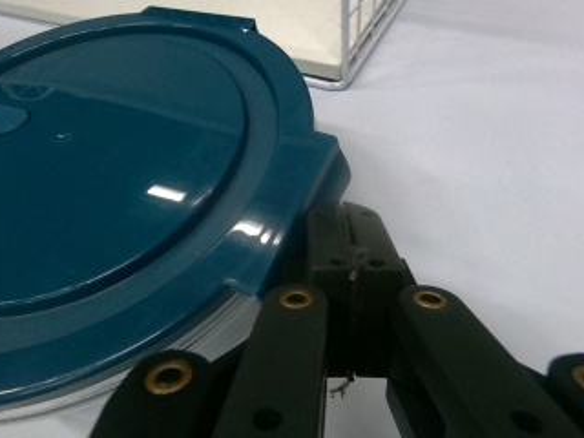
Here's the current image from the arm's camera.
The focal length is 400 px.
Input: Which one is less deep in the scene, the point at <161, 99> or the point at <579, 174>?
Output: The point at <161, 99>
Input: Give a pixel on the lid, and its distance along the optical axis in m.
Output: <97, 183>, 0.116 m
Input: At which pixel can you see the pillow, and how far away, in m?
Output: No pillow in view, so I can't say.
